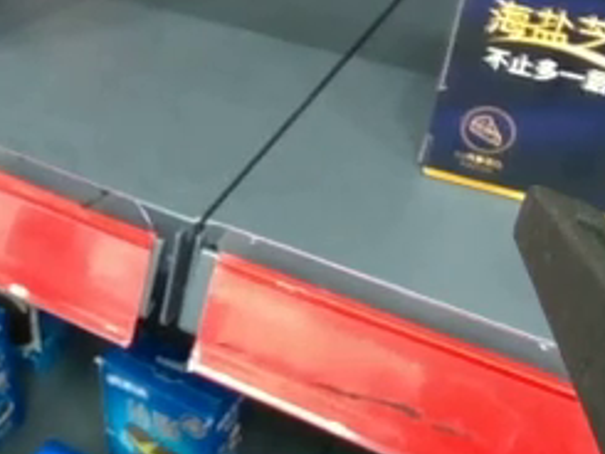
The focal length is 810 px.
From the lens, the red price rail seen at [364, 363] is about 26cm away.
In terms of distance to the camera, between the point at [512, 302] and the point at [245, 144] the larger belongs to the point at [245, 144].
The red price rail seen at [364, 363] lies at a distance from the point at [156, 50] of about 18cm.
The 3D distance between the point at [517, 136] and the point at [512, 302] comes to 6cm.
